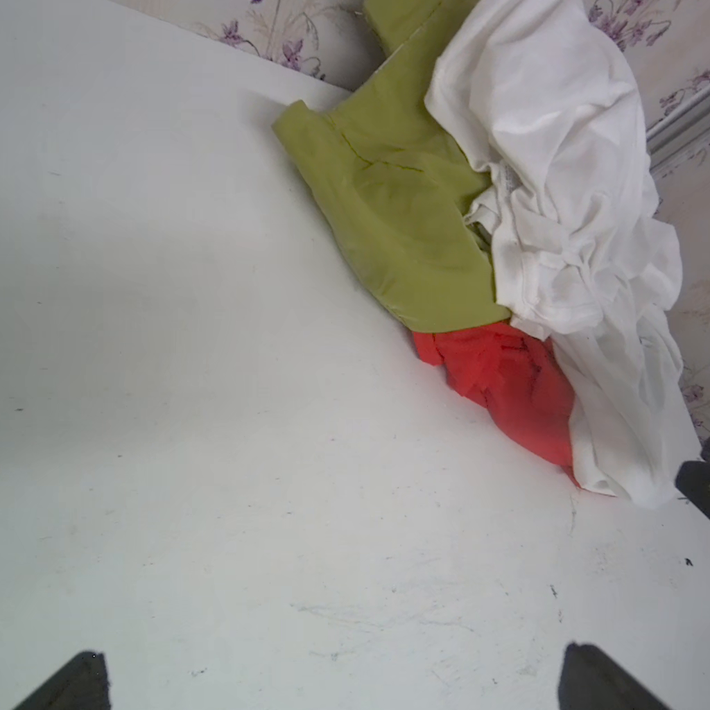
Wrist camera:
Question: If this photo were rotated a quarter turn anticlockwise, which part would the red cloth at (502, 369) end up in, bottom or top?
Answer: Top

Question: Would turning the camera left swing it toward or away from the white cloth at (534, 91)?
Answer: Away from

